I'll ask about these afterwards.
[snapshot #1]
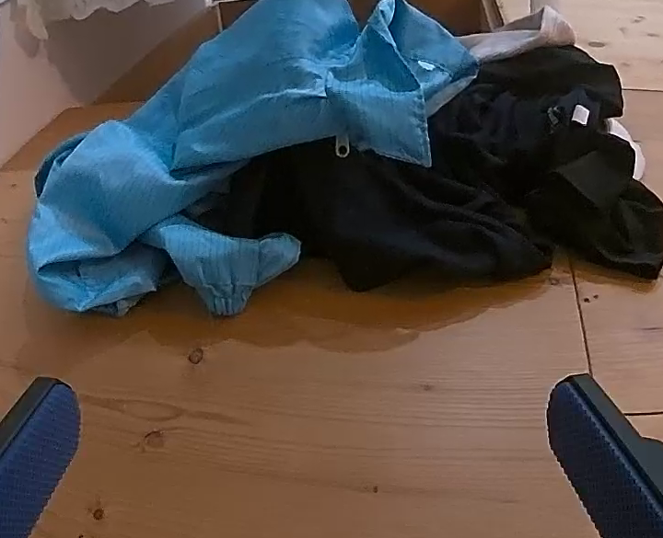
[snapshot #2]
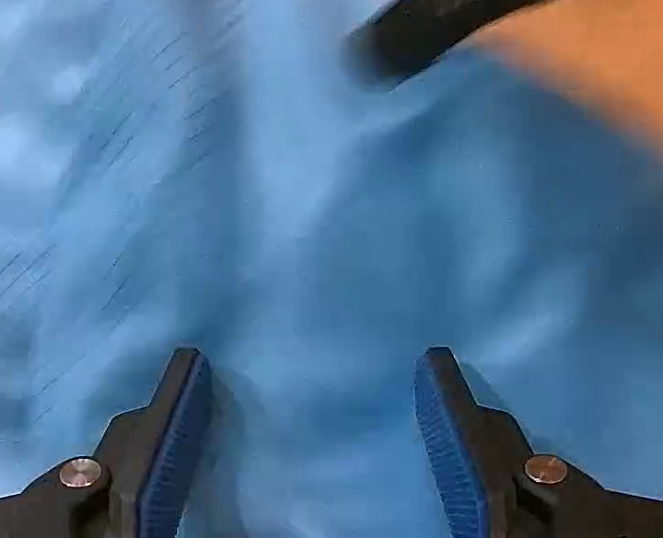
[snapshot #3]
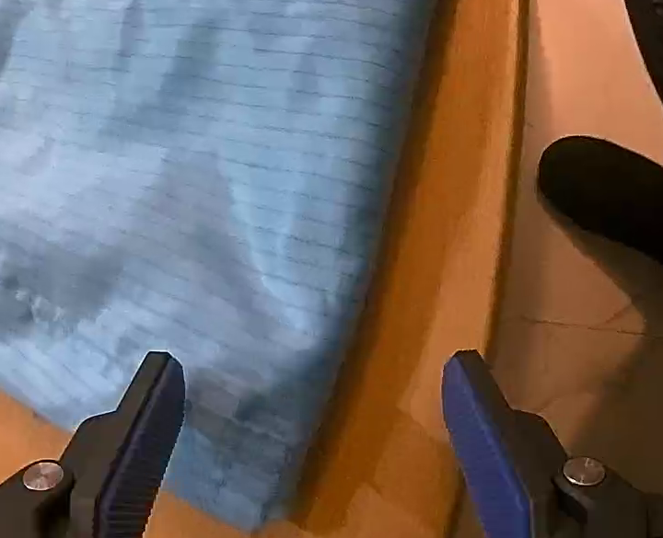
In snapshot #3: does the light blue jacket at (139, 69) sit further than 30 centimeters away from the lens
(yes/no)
No.
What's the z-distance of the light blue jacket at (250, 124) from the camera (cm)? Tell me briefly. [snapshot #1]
Looks like 40.0 centimeters.
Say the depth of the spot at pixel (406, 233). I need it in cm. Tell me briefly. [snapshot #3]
About 15.1 centimeters.
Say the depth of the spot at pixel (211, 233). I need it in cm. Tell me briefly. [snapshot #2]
14.2 centimeters or so.
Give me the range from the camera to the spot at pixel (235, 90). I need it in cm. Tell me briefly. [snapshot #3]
15.2 centimeters or so.
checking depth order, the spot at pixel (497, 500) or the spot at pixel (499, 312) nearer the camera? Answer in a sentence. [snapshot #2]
That's the spot at pixel (497, 500).
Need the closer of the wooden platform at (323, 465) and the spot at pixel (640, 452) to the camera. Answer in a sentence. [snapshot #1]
The spot at pixel (640, 452) is nearer.
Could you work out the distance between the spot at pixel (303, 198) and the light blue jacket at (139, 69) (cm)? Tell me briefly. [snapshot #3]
Around 7.4 centimeters, point to point.
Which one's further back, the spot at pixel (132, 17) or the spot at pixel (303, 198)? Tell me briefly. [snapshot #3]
Probably the spot at pixel (132, 17).
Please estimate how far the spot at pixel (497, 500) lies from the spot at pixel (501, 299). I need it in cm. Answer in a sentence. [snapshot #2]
My estimate is 6.6 centimeters.
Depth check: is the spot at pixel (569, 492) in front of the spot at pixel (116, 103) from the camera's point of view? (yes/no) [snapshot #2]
Yes.
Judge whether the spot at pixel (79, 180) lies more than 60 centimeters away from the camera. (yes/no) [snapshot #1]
No.
